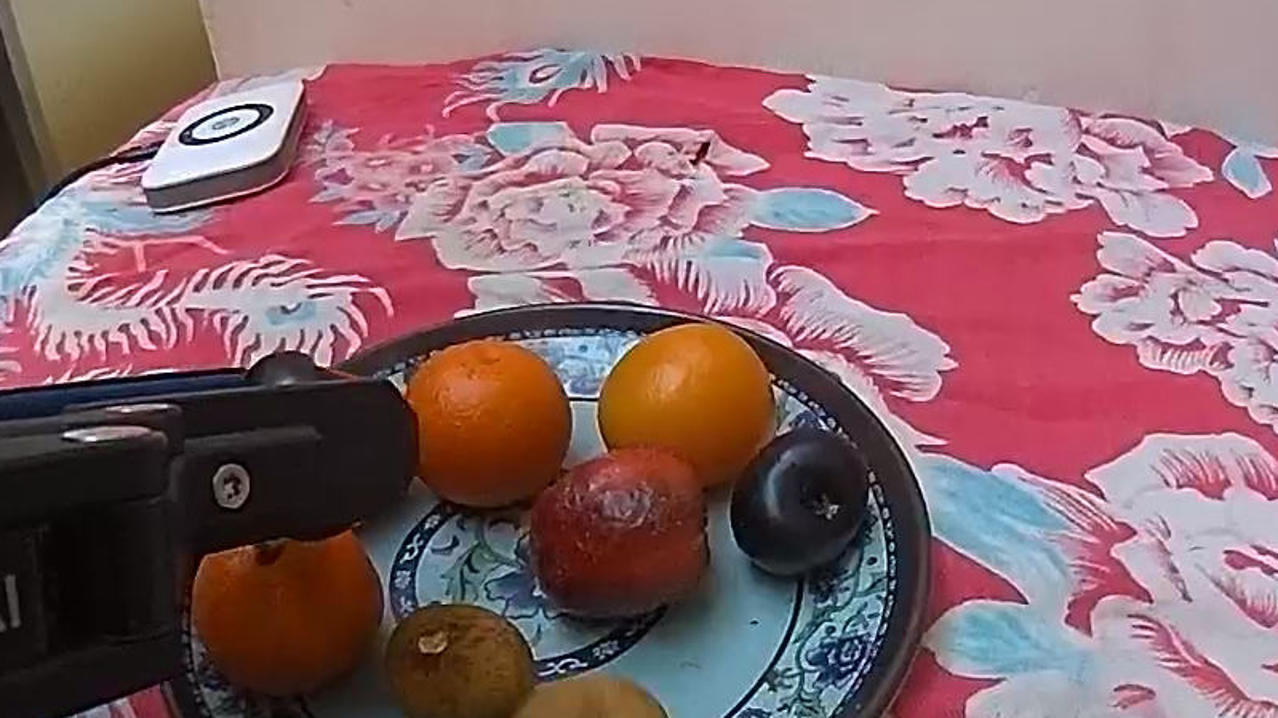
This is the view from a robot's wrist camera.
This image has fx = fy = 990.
[request] Which is it in the photo: is the reddish fruit at pixel (619,533) to the left or to the right of the blue-patterned plate at pixel (902,546)?
[1] left
[2] right
[reply] 1
[request] Which direction, right or left, would a robot push the dark plum to get it to the small brown fruit at pixel (458,667)?
[1] left
[2] right
[reply] 1
[request] The blue-patterned plate at pixel (902,546) won't move. To reach it, does the small brown fruit at pixel (458,667) go up or down in the image?
[1] up
[2] down
[reply] 1
[request] The small brown fruit at pixel (458,667) stays where it is. Does the reddish fruit at pixel (619,533) need to move up or down in the image to get there?
[1] up
[2] down
[reply] 2
